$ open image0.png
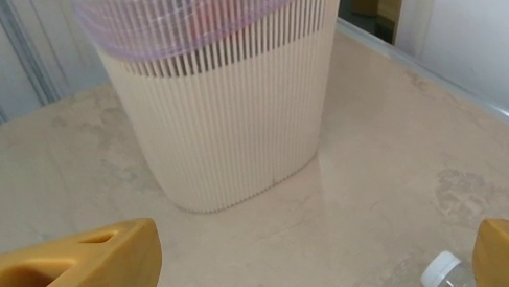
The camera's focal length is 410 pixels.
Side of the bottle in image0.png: right.
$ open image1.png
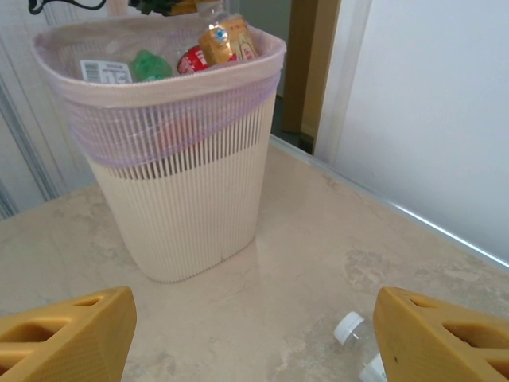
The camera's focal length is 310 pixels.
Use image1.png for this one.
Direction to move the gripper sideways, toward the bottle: right.
